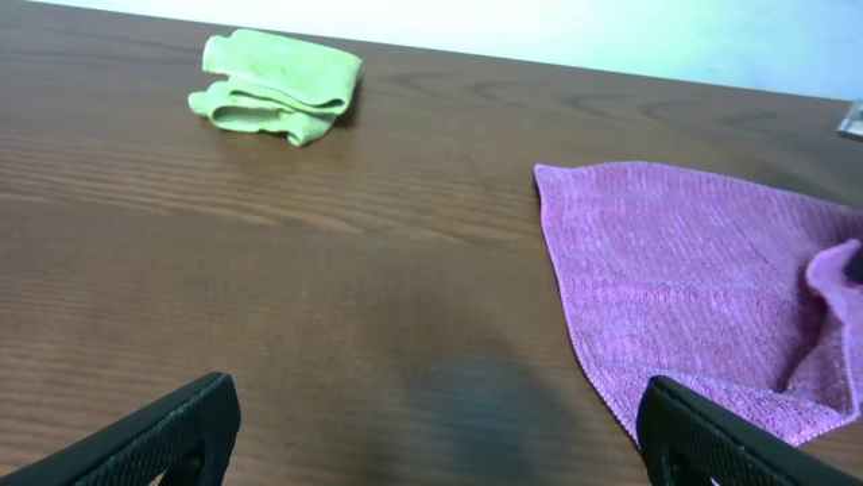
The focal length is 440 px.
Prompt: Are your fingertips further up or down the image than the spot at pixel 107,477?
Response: up

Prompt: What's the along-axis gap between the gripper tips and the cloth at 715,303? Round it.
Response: 18 cm

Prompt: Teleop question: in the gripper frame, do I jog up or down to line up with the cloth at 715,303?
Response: down

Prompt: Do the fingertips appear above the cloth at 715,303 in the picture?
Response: no

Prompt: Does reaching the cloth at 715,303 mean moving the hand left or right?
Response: right

